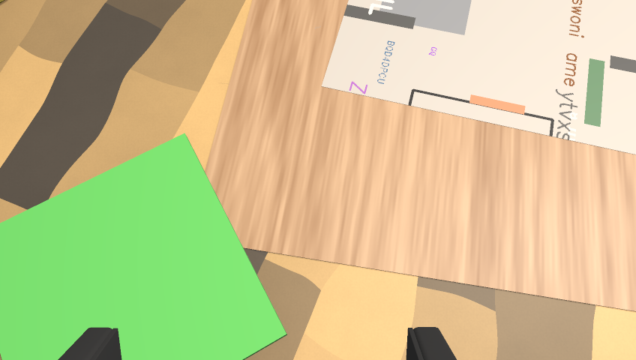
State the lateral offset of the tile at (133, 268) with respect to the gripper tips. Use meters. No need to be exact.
Best guess: 0.06 m left.
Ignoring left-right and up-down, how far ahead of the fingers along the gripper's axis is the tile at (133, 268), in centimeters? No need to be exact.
Roughly 6 cm.
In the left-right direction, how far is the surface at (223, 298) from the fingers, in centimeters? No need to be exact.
That's 2 cm left.
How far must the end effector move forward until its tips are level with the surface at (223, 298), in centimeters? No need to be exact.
It's 6 cm.
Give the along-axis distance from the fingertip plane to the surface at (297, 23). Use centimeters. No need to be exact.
About 14 cm.
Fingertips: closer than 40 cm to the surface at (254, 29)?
Yep.
